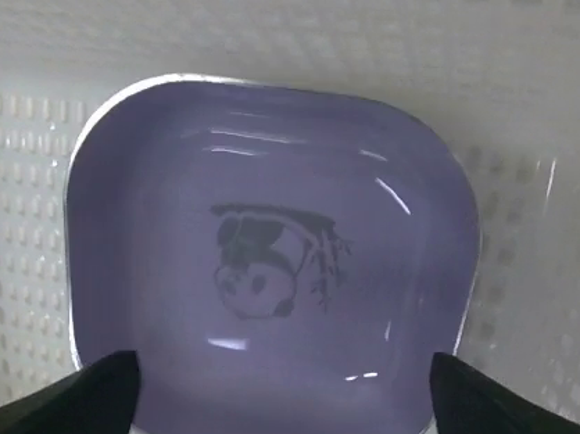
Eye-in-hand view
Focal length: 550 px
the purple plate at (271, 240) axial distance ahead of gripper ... 3.1 inches
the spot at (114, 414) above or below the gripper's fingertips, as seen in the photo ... below
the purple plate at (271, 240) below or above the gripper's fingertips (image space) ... above
